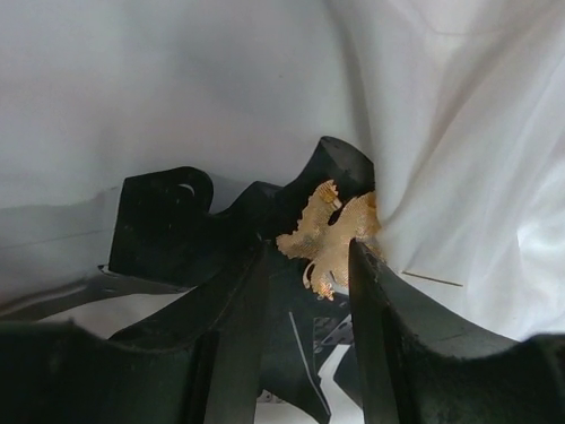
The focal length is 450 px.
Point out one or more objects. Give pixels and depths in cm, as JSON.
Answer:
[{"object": "brooch", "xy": [331, 226], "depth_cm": 15.5}]

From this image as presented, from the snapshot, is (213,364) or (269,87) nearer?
(213,364)

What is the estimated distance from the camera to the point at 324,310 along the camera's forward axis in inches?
6.85

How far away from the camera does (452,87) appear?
0.470 ft

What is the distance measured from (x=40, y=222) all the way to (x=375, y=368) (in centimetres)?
8.6

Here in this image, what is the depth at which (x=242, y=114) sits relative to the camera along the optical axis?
0.417 feet

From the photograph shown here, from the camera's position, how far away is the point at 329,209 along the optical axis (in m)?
0.152

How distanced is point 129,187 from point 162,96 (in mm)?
26

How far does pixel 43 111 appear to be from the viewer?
4.33 inches

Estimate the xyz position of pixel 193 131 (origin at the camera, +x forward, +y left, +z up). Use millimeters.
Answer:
(125, 25, 22)

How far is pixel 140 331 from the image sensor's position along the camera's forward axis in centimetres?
7.5

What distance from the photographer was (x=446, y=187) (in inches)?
5.60

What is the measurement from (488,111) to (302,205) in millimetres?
67

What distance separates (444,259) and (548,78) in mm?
68

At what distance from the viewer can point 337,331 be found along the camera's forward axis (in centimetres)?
18.3

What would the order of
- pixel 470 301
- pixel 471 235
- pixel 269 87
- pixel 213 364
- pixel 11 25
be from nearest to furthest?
pixel 213 364, pixel 11 25, pixel 269 87, pixel 471 235, pixel 470 301

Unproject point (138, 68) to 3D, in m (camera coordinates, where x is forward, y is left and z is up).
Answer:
(0.112, 0.036, 0.036)

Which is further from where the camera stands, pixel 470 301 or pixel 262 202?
pixel 470 301
